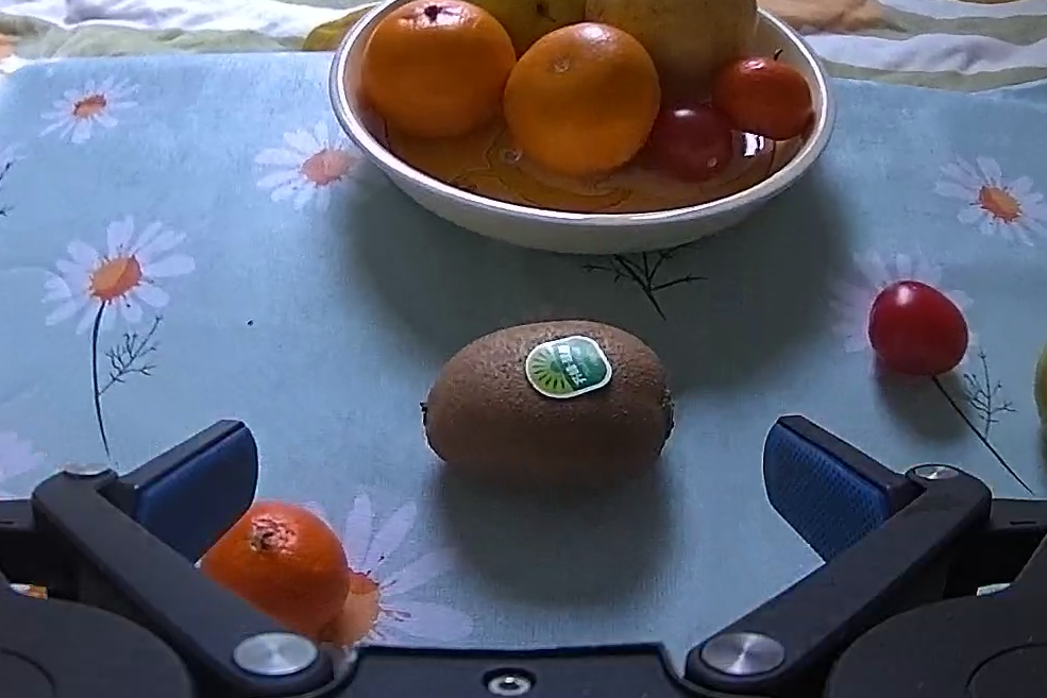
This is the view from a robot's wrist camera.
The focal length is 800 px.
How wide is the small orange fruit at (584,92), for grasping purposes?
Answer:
5.5 centimetres
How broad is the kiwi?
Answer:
4.3 centimetres
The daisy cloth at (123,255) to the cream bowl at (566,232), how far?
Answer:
17.0 centimetres
